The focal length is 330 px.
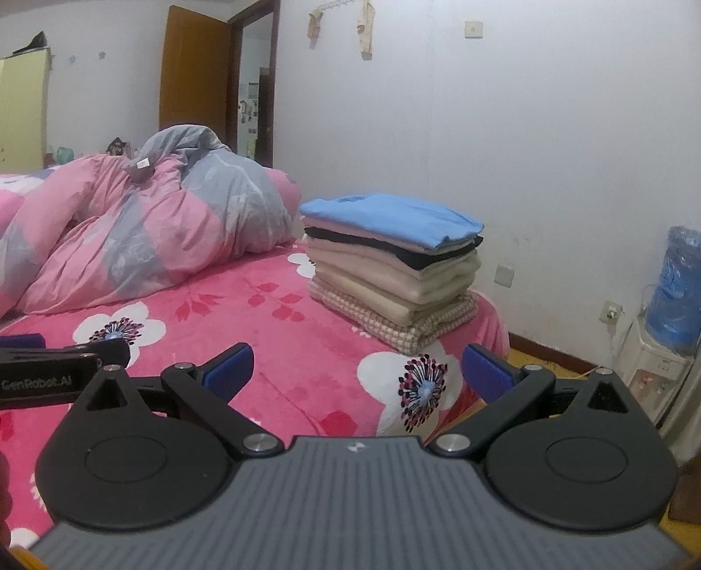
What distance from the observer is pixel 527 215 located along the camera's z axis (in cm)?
129.8

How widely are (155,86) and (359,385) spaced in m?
2.877

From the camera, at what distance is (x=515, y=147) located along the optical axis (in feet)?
4.049

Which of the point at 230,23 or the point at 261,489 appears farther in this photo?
the point at 230,23

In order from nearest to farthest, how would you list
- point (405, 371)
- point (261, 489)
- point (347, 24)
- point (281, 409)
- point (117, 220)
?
point (261, 489) → point (281, 409) → point (405, 371) → point (117, 220) → point (347, 24)

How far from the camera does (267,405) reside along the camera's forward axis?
42.0cm

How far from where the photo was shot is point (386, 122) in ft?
5.255

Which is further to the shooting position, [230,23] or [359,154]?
[230,23]

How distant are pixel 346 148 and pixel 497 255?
1048mm

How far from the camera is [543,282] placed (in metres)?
1.335

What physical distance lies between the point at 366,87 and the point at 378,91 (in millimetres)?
93

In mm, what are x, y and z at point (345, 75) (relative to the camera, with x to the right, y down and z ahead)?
(-62, -1148, 1669)

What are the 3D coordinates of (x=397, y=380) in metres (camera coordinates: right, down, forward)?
(0.068, 0.176, 0.504)

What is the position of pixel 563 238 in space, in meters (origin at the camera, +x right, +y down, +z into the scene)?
(0.910, -0.144, 1.220)

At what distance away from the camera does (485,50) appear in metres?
1.142

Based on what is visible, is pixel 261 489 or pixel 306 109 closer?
pixel 261 489

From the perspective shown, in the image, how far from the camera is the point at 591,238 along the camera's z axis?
1133 mm

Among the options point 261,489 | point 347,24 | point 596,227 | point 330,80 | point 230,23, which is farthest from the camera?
point 230,23

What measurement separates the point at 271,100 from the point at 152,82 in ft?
3.666

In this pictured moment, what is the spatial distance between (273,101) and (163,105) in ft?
2.922

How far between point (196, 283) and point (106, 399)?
2.553ft

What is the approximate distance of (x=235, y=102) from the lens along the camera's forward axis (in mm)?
2721

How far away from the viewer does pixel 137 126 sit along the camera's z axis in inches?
81.42
